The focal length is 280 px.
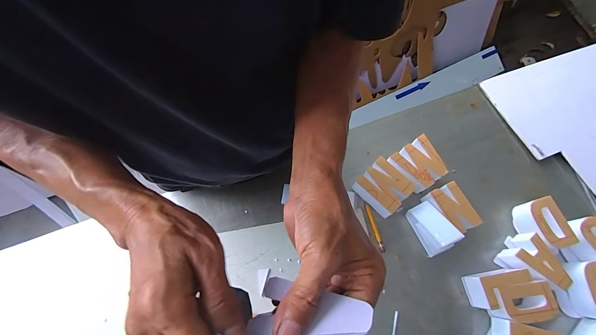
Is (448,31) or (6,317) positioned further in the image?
(448,31)

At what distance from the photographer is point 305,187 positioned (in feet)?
0.762

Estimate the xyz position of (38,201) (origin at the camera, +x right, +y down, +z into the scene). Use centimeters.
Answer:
(-106.6, 13.9, 114.6)

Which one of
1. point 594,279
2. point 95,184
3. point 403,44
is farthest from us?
point 403,44

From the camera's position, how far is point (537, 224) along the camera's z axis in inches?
18.26

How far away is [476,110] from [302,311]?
58.4cm

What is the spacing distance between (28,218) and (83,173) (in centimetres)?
144.1

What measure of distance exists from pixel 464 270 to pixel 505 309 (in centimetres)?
7.4

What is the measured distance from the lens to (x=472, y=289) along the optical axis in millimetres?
463

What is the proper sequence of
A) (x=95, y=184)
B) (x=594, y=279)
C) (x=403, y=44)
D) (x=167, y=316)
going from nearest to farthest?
(x=167, y=316)
(x=95, y=184)
(x=594, y=279)
(x=403, y=44)

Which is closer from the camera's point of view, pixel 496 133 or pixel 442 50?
pixel 496 133

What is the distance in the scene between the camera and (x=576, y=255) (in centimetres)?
48.2

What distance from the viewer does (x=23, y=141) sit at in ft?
0.836

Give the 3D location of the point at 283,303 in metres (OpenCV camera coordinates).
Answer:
(-0.010, 0.094, 0.193)

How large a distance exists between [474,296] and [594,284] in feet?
0.585

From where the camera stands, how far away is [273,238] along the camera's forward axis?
1.610 feet

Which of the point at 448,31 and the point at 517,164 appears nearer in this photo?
the point at 517,164

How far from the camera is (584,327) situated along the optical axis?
451 millimetres

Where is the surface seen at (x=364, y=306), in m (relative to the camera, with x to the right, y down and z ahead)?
(0.047, 0.100, 0.199)

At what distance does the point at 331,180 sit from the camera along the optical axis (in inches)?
8.95

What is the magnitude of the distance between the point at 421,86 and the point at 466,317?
1311 millimetres

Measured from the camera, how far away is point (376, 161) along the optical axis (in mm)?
503

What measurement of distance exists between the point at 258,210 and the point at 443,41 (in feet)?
5.379
